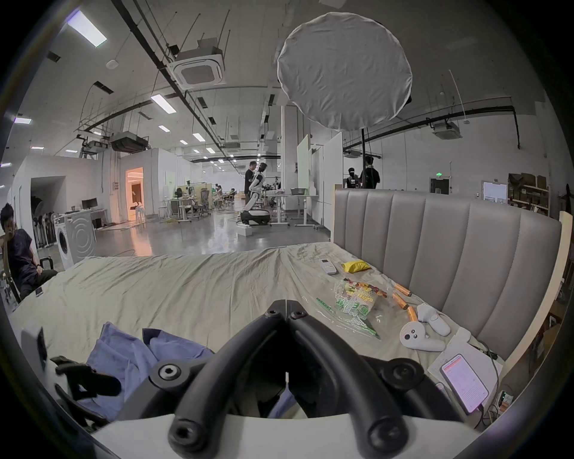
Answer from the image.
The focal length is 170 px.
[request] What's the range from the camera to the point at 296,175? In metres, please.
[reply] 5.71
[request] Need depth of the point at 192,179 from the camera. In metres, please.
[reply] 6.67
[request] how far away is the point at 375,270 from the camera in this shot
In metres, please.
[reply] 0.66
